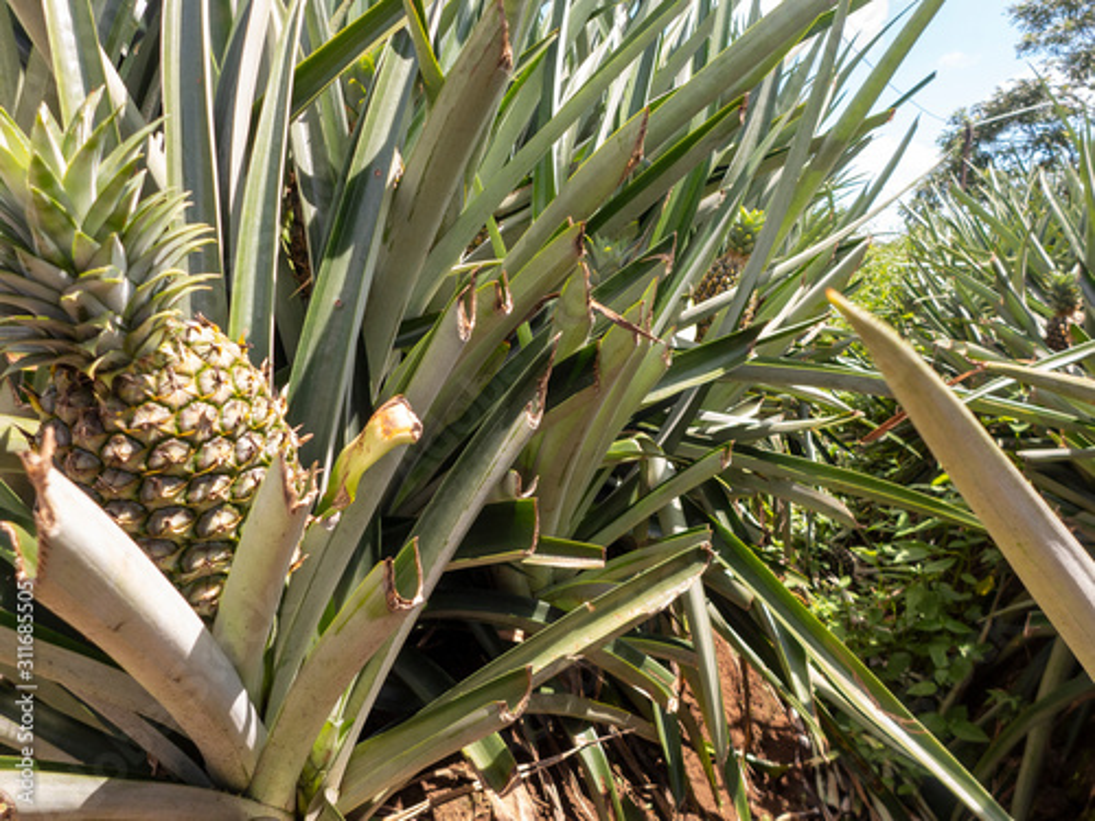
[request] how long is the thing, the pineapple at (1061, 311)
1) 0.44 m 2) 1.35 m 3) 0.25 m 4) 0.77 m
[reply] 3) 0.25 m
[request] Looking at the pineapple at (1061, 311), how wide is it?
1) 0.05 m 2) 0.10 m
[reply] 2) 0.10 m
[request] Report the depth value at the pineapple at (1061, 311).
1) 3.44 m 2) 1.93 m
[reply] 1) 3.44 m
